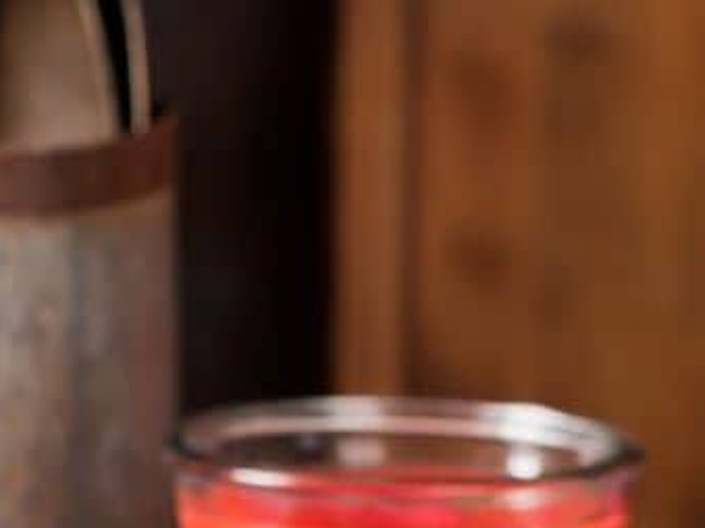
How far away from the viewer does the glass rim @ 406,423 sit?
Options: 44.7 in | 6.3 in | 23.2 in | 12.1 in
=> 44.7 in
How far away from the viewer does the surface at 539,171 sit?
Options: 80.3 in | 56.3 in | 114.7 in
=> 56.3 in
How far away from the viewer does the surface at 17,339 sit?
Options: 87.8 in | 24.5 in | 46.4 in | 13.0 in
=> 46.4 in
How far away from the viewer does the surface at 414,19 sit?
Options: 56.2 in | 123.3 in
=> 56.2 in
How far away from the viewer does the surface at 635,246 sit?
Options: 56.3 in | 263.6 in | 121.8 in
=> 56.3 in
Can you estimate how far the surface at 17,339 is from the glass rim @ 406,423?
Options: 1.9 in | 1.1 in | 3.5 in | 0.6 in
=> 3.5 in
